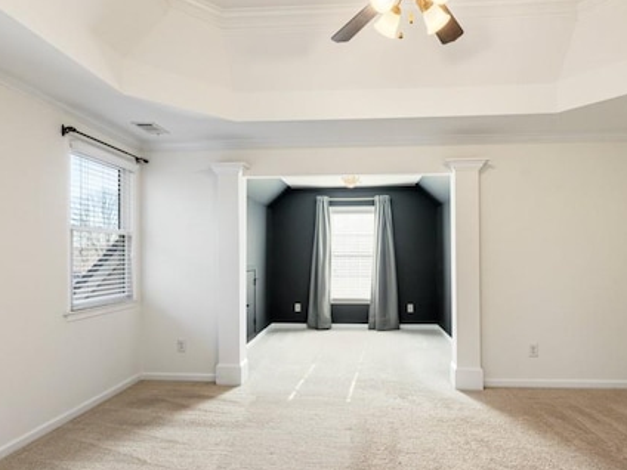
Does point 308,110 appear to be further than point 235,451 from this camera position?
Yes

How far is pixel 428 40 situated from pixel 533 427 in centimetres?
283

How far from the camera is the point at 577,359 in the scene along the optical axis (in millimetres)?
3394

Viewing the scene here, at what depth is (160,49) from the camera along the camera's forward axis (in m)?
2.90

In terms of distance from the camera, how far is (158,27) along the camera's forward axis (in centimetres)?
283

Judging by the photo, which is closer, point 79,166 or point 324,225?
point 79,166

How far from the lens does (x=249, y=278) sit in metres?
5.63

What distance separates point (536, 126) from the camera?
331 cm

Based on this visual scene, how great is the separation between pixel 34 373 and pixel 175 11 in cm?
259

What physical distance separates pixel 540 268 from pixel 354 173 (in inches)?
75.3

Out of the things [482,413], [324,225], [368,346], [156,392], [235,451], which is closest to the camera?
[235,451]

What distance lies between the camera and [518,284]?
11.5ft

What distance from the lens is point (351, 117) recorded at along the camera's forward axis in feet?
10.5

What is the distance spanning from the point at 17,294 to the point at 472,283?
3.42m

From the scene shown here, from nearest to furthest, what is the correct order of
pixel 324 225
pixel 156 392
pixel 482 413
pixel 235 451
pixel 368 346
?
pixel 235 451
pixel 482 413
pixel 156 392
pixel 368 346
pixel 324 225

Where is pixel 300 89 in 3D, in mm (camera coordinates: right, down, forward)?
(-85, -1156, 3232)

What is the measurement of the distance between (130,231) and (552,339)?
4.00 metres

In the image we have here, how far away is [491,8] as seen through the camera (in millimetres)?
2652

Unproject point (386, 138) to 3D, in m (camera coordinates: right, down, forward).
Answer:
(0.68, -0.88, 3.62)

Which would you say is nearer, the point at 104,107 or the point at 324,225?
the point at 104,107

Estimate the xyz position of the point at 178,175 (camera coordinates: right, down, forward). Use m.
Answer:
(-1.29, -0.57, 3.96)

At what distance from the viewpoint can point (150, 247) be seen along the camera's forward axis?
3.95 m

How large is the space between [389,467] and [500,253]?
2.18 metres
